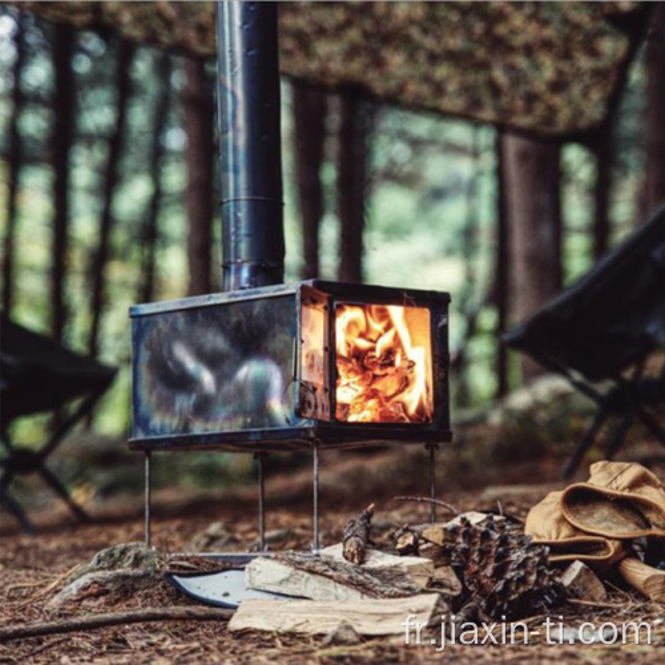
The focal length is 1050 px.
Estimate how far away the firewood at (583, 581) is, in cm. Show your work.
Edges: (572, 562), (603, 601)
Physical size ≈ 14.2 cm
Apparent size = √((603 - 572)² + (601 - 562)²) = 50 px
Depth = focal length × physical size / apparent size = 1050 × 14.2 / 50 = 298.2 cm
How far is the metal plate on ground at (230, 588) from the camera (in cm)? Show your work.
Edges: (168, 575), (292, 598)
Physical size ≈ 38.0 cm
Apparent size = √((292 - 168)² + (598 - 575)²) = 126 px
Depth = focal length × physical size / apparent size = 1050 × 38.0 / 126 = 316.7 cm
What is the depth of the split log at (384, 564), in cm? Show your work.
Edges: (329, 545), (432, 576)
Physical size ≈ 29.7 cm
Apparent size = √((432 - 329)² + (576 - 545)²) = 108 px
Depth = focal length × physical size / apparent size = 1050 × 29.7 / 108 = 288.8 cm
